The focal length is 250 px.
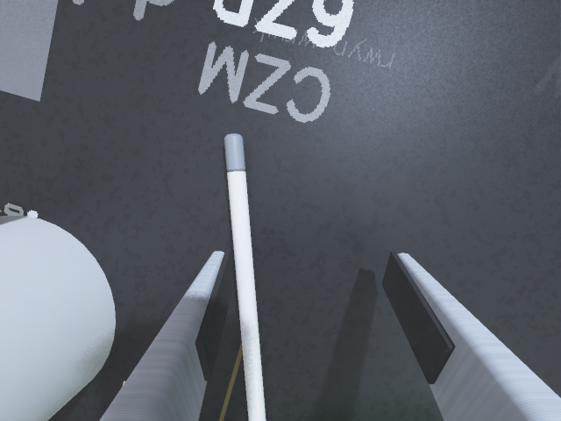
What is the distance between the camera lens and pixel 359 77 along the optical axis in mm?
97

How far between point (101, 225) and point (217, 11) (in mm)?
103

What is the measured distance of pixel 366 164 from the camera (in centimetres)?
10.0

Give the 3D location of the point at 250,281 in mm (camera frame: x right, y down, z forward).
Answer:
(-12, 29, 101)

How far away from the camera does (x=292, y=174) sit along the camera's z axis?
10.2 cm

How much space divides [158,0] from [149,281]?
0.119 meters

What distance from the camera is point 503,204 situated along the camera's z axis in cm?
9.7

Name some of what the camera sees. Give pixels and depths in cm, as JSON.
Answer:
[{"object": "pen", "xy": [244, 275], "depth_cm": 10.0}]

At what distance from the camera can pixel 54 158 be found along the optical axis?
109mm

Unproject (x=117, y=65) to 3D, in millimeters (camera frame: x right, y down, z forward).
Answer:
(-69, -61, 104)

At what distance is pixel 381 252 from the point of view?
10.2 centimetres

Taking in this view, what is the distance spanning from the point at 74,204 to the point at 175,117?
0.061 meters

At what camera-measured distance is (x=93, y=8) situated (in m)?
0.103

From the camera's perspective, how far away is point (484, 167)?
9.7 centimetres

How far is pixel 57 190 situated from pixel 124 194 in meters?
0.032
